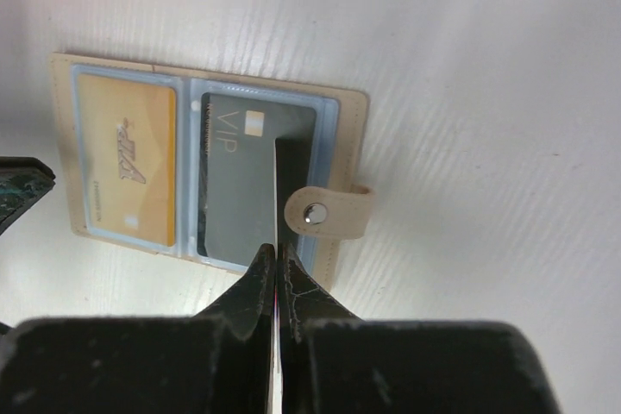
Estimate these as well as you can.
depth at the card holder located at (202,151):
18 centimetres
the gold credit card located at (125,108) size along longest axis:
9 centimetres
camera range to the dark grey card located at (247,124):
17 centimetres
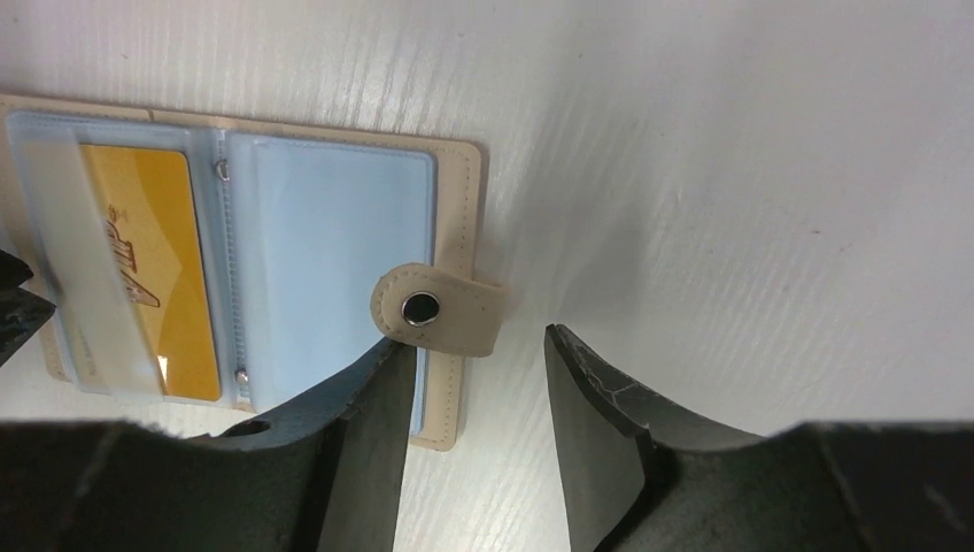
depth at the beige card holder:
13 centimetres
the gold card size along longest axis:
9 centimetres
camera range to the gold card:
16 centimetres
